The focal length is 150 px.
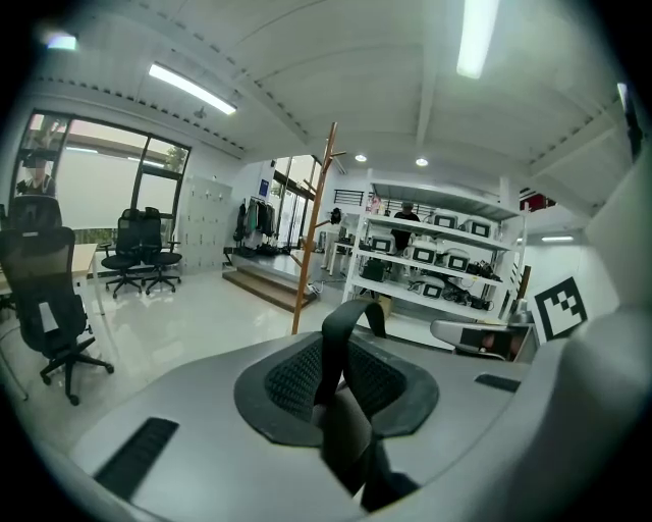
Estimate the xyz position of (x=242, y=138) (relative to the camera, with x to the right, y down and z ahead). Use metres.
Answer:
(-1.776, -2.526, 2.460)

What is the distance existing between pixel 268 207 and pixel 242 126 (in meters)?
2.126

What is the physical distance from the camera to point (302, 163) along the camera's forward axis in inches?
227.01

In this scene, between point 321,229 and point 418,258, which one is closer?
point 418,258

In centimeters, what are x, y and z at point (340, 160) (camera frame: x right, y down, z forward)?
(62.5, -502.1, 700.4)

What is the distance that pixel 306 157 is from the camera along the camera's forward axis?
19.302 feet

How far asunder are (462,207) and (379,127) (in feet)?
5.388

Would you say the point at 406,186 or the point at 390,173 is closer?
the point at 406,186

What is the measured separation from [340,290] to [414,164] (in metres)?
6.671

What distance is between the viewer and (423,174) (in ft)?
20.245

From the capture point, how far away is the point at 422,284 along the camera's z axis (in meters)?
1.630

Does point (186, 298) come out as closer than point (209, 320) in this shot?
No

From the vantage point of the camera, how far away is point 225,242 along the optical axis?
341.7 cm

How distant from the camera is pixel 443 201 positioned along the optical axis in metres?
1.586

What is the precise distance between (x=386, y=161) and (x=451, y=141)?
5.415 meters

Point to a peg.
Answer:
(331, 156)

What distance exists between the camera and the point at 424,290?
1623mm

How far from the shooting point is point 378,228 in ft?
7.181
